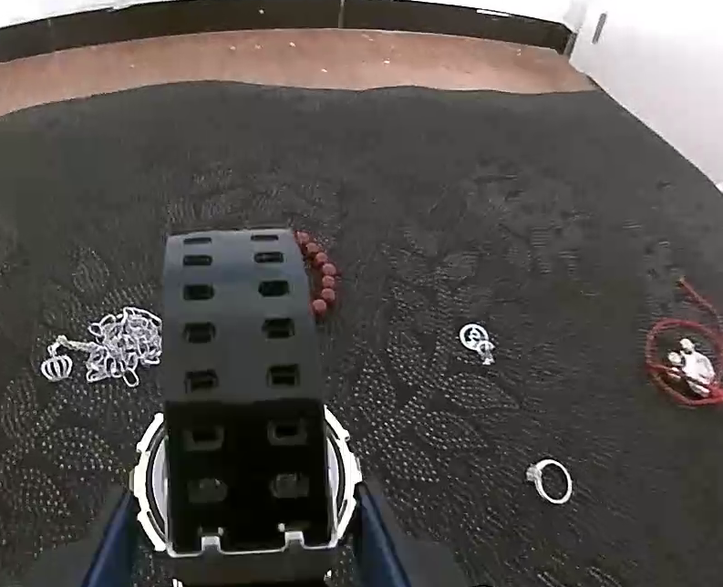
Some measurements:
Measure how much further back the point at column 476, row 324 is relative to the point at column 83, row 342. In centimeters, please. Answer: Roughly 4.9 centimetres.
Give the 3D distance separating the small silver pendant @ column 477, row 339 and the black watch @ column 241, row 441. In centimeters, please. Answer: I get 17.6 centimetres.
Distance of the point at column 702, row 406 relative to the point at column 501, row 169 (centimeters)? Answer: It's about 19.0 centimetres.
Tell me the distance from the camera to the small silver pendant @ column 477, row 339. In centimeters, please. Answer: The depth is 25.5 centimetres.
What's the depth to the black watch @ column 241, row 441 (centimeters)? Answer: It's 9.6 centimetres away.
